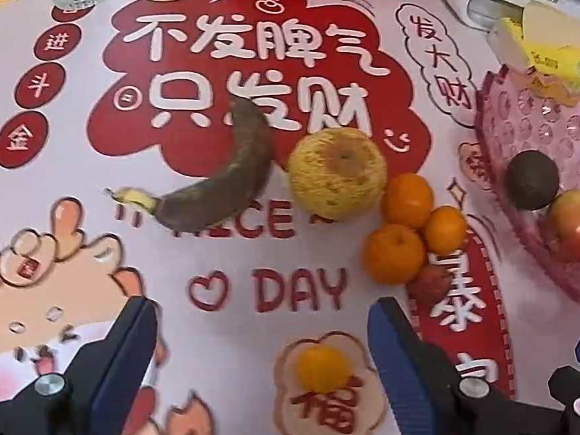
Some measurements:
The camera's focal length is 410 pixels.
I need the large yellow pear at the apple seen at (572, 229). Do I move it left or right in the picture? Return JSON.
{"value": "right"}

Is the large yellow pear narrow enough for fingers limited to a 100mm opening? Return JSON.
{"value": true}

